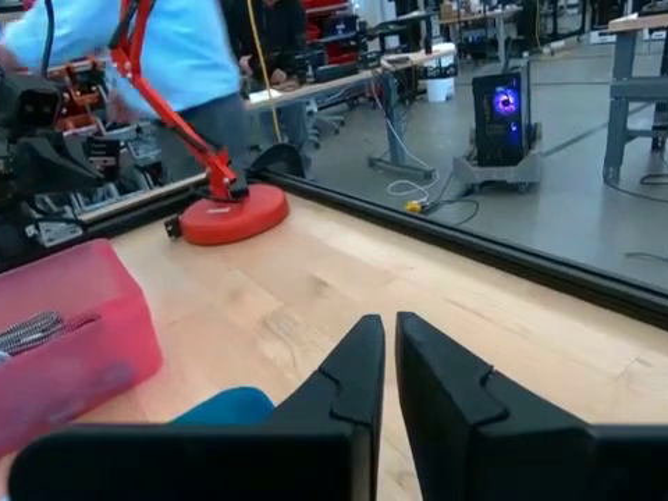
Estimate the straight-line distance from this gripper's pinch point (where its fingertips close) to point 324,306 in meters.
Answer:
0.290

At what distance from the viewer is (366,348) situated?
81 millimetres

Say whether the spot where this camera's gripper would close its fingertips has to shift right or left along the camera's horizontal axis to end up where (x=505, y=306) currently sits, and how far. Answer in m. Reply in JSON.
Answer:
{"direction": "right", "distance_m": 0.121}

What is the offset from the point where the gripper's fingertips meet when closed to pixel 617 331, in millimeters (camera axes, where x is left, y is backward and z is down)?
(-180, -189, 36)

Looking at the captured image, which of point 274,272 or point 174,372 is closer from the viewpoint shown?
point 174,372

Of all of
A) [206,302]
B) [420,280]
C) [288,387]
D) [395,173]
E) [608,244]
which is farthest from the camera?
[395,173]

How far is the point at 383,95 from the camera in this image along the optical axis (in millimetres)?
3032

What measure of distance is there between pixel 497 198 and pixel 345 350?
2677 mm

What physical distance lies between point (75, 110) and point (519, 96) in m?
2.182

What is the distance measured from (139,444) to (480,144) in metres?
2.758

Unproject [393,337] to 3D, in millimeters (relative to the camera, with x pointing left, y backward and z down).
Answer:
(-44, -327, 64)

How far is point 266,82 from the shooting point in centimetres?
252.3

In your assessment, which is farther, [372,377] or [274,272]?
[274,272]

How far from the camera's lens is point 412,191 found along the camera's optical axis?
2.920 m

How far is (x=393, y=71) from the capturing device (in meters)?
2.772

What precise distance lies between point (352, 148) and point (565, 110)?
1.872m

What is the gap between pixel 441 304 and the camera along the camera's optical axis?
36.4 cm

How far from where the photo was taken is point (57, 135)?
48.7 centimetres

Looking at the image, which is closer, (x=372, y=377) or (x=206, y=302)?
(x=372, y=377)

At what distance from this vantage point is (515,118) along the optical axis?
7.966 feet

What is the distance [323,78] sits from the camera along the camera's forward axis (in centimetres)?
252.6

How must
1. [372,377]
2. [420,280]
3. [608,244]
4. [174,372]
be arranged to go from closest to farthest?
1. [372,377]
2. [174,372]
3. [420,280]
4. [608,244]

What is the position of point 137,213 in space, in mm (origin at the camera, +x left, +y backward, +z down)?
(298, -682, -56)

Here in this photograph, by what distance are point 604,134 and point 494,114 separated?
48.96 inches

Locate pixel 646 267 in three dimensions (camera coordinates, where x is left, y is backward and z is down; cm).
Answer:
(-122.7, -171.9, 6.8)

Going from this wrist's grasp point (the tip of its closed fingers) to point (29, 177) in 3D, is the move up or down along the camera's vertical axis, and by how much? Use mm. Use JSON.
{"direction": "up", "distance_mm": 96}

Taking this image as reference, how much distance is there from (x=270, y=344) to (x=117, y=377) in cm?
11.6
